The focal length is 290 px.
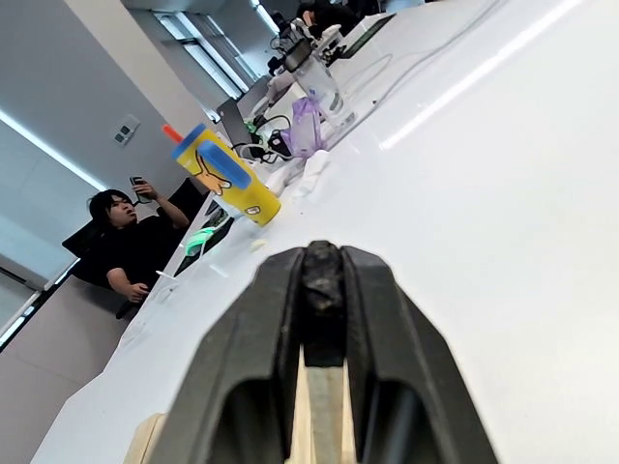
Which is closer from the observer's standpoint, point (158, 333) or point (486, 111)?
point (486, 111)

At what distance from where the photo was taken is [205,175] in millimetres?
530

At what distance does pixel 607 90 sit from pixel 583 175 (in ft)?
0.307

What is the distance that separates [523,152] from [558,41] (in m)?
0.178

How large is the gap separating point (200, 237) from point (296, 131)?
405mm

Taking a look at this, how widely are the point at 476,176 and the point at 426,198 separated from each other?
4.7 cm

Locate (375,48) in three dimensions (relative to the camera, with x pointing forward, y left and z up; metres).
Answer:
(0.943, -0.202, 0.636)

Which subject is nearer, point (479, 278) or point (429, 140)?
point (479, 278)

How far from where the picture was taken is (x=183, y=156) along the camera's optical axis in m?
0.508

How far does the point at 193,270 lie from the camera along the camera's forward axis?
74.1cm

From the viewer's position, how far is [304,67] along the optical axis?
569mm

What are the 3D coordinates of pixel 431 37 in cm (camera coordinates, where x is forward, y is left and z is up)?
(61.2, -24.8, 43.8)

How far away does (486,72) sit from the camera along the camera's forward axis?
1.210 ft

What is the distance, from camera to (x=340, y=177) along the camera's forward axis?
0.478 m

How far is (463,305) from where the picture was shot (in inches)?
7.65

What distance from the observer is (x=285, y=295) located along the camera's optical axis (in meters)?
0.071

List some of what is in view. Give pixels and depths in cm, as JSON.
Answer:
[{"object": "leg", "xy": [324, 411], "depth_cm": 9.7}]

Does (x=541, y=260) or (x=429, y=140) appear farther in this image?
(x=429, y=140)
